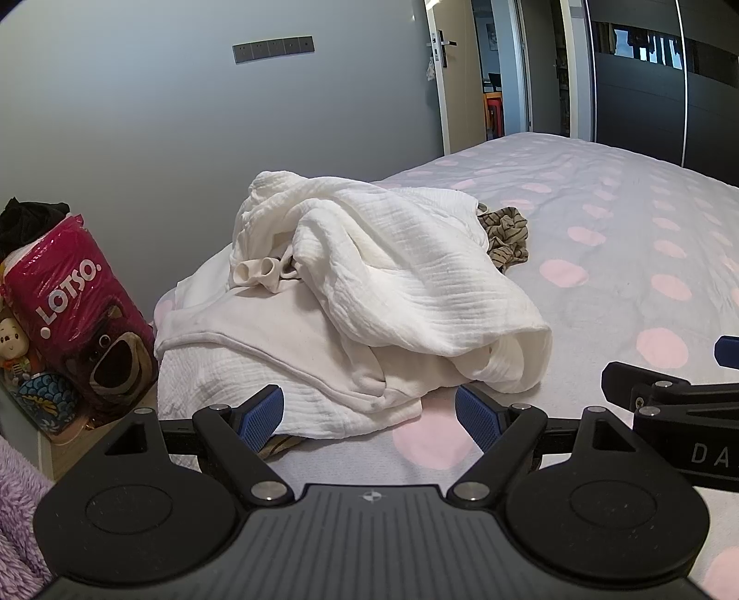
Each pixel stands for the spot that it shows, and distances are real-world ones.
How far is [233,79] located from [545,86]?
3.668 metres

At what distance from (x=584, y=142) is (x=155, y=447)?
68.90 inches

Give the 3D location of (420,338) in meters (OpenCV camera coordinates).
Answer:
(0.038, 0.026, 0.276)

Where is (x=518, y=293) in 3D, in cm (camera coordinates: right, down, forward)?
(12.2, -1.1, 27.4)

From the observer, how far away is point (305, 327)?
1.097 feet

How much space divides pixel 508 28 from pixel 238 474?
417.6 cm

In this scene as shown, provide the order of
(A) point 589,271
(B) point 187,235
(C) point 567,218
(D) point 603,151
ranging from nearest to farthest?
(A) point 589,271
(C) point 567,218
(D) point 603,151
(B) point 187,235

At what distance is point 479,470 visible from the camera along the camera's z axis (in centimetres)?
6.7

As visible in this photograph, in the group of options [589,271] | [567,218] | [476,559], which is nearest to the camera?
[476,559]

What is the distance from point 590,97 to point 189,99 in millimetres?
2427

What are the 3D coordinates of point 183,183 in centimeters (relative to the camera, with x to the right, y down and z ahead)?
(-80.8, -52.3, 123.6)

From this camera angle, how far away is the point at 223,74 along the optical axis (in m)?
1.144

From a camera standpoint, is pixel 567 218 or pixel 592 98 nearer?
pixel 567 218

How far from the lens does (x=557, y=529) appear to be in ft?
0.147

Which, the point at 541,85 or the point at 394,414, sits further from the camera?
the point at 541,85

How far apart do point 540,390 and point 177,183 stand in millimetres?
1479

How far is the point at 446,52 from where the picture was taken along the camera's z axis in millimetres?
1723

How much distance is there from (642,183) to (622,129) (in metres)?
1.604

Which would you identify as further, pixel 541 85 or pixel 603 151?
pixel 541 85

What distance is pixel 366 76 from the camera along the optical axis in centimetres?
160.2

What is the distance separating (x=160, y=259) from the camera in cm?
128.2

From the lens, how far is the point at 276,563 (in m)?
0.041

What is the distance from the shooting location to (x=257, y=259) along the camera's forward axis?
41.1 cm
